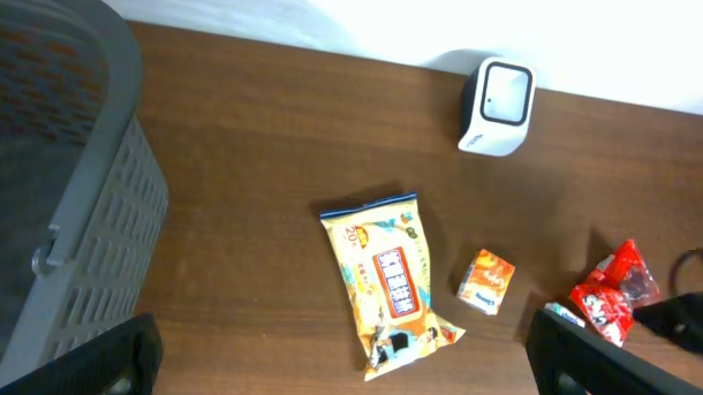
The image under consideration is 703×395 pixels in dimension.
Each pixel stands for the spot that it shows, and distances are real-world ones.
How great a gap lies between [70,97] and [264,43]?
0.980 feet

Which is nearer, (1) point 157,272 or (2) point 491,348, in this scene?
(1) point 157,272

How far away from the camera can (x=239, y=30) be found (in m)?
0.572

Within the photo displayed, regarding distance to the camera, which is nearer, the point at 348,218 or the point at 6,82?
the point at 6,82

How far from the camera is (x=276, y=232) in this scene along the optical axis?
0.508m

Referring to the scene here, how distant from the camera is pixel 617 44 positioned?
0.553 m

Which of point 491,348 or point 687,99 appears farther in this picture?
point 687,99

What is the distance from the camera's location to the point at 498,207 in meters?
0.579

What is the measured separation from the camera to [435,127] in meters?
0.597

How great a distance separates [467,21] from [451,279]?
14.47 inches

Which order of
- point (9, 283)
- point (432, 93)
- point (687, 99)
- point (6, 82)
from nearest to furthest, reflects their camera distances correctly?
1. point (6, 82)
2. point (9, 283)
3. point (432, 93)
4. point (687, 99)

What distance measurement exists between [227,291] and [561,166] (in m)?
0.556

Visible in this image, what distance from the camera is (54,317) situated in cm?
20.4

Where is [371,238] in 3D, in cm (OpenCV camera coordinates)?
(2.6, 5.5, 49.5)

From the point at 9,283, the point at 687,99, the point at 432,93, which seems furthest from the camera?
the point at 687,99

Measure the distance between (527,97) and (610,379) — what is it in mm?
563

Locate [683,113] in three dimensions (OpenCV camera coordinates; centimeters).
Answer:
(62.7, -15.9, 70.6)

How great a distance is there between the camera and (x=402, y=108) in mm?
595

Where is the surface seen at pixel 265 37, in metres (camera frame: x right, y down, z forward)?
(-0.135, -0.251, 0.584)

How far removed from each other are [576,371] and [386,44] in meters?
0.577

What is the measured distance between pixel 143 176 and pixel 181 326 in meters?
0.206

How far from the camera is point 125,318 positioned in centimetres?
38.8

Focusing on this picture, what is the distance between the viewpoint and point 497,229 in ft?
1.868
